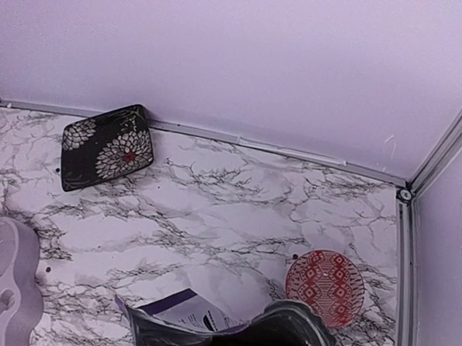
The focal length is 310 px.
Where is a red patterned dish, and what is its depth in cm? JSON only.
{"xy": [325, 280], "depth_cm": 45.7}
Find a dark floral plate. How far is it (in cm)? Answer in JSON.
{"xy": [108, 146], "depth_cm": 55.7}
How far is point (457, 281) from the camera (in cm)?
43.2
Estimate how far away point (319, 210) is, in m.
0.557
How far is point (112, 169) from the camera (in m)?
0.527
